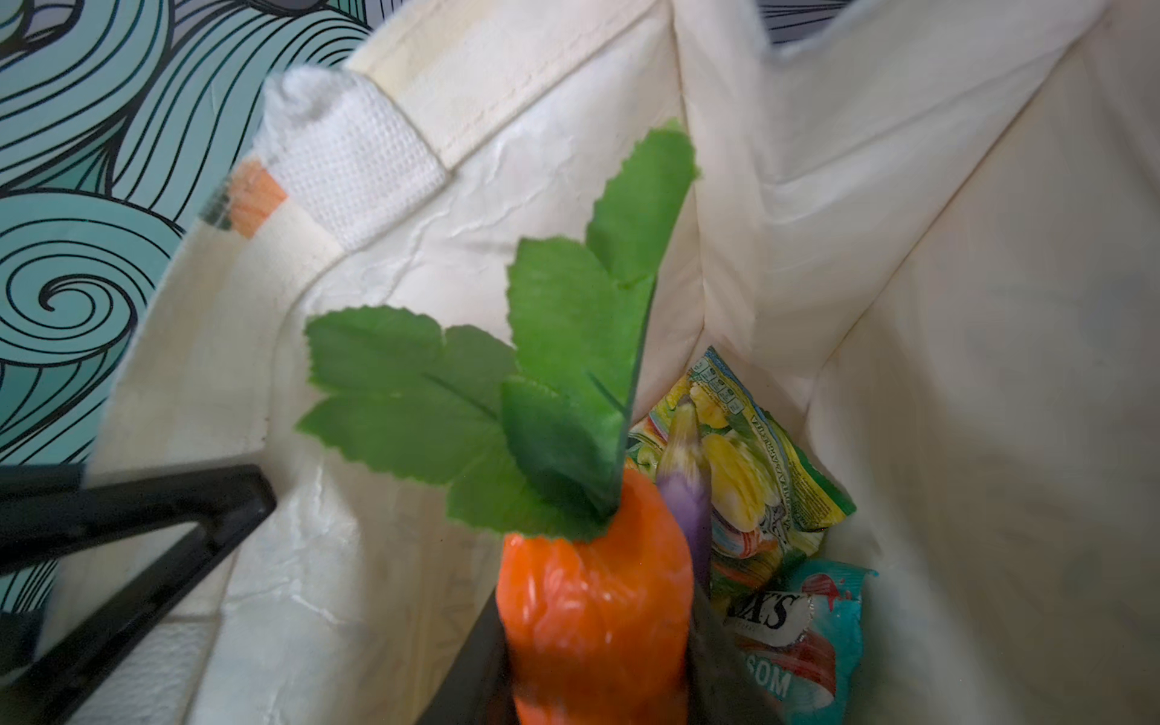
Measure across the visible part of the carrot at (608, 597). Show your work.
Actual span ≈ 3.3 cm
Edge pixels: (496, 597), (692, 597)
Span in the image = 692 - 496 = 196 px
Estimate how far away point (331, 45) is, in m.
0.391
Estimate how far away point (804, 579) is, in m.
0.215
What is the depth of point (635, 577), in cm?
6.4
